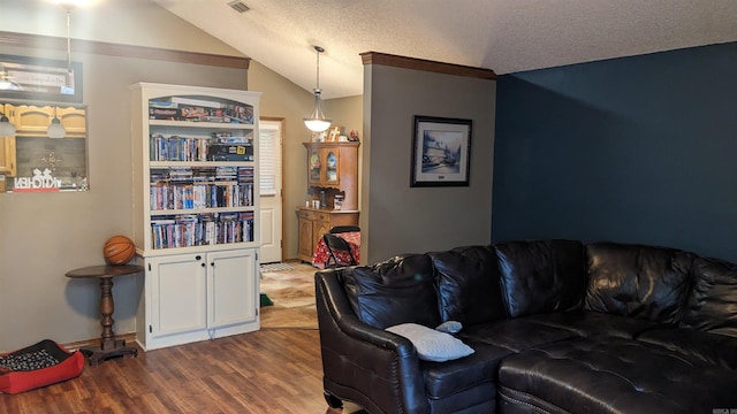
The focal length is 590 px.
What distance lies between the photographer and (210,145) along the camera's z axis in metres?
5.04

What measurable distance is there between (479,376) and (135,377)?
2482 mm

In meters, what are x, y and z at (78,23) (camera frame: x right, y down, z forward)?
(-3.12, -1.98, 6.30)

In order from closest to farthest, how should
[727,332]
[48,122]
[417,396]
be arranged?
1. [417,396]
2. [727,332]
3. [48,122]

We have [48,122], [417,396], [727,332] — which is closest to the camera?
[417,396]

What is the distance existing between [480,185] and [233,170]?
92.8 inches

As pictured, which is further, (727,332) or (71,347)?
(71,347)

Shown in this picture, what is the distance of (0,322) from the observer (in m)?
4.51

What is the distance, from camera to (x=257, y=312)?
17.4 ft

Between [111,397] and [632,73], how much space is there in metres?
4.45

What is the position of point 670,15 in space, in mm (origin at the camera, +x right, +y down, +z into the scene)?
(1990, -1262, 3855)

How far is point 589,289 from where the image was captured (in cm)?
438

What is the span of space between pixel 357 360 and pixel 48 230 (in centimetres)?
290

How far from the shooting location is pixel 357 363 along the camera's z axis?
10.9 feet

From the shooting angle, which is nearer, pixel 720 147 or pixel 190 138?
pixel 720 147

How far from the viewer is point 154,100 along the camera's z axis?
15.6 feet

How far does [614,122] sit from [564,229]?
101 centimetres

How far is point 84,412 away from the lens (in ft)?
11.8

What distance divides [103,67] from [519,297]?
377 centimetres

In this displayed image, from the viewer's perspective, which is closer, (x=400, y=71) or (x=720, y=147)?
(x=720, y=147)

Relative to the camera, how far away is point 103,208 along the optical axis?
4.86 m

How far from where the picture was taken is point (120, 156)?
4.90m

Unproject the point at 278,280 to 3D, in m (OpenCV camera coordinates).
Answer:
(-1.16, 0.93, 7.49)
